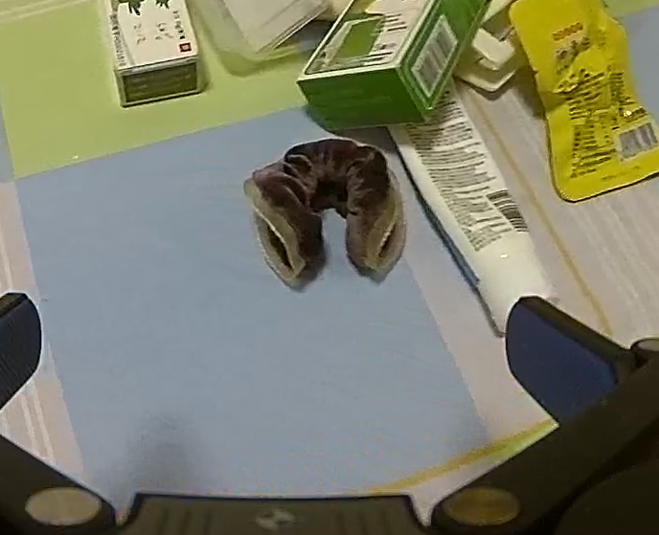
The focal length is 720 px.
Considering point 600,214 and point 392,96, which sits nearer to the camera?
point 392,96

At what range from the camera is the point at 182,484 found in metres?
0.254

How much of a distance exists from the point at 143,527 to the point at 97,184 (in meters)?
0.255

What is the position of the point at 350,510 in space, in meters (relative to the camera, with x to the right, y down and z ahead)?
(0.002, 0.024, 0.067)

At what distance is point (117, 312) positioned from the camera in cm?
27.4

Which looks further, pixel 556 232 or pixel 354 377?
pixel 556 232

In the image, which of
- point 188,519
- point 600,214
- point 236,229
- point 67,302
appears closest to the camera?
point 188,519

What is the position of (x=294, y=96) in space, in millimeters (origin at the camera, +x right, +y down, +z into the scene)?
(-16, -80, 326)

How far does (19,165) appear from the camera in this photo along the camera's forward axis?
29.3 cm

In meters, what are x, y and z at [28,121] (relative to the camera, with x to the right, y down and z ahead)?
(-0.138, -0.064, 0.302)

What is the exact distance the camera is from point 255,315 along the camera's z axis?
281mm

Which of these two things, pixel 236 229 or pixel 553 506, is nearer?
pixel 553 506

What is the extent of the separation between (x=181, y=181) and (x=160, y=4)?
0.085 metres

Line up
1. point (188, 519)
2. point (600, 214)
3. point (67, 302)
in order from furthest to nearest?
1. point (600, 214)
2. point (67, 302)
3. point (188, 519)

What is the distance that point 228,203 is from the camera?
30.0 cm

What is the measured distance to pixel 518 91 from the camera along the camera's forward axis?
1.127ft

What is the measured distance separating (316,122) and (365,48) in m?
0.047

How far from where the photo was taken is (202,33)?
0.333 meters

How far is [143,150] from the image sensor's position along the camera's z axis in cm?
30.5

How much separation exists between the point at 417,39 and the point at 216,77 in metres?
0.102

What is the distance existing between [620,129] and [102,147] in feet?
0.813

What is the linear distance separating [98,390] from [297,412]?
0.076 metres

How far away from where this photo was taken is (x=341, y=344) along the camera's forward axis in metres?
0.282
